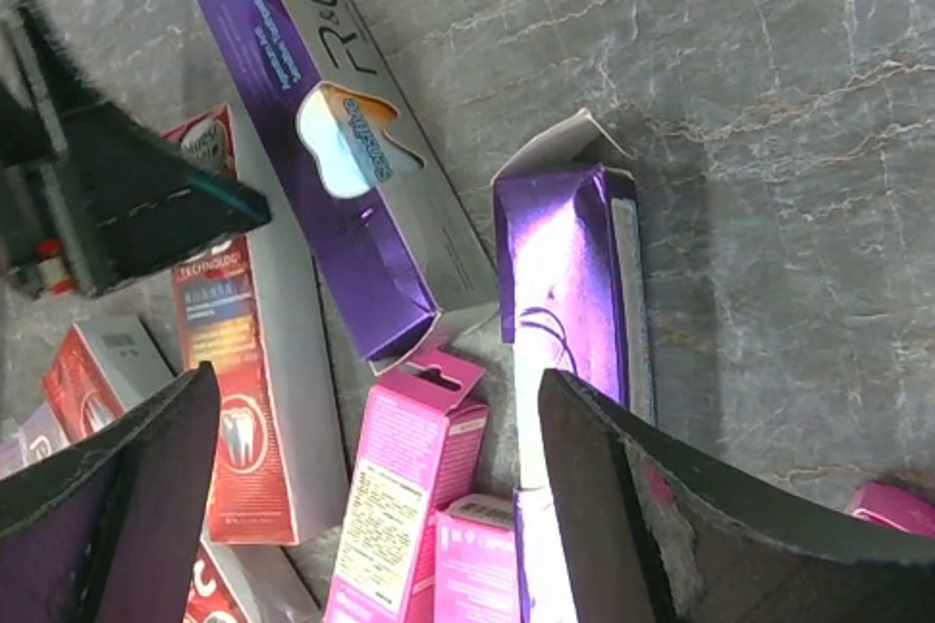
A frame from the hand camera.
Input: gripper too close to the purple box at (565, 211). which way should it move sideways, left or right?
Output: Left
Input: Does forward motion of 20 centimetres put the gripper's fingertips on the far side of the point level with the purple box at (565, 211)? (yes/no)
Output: Yes
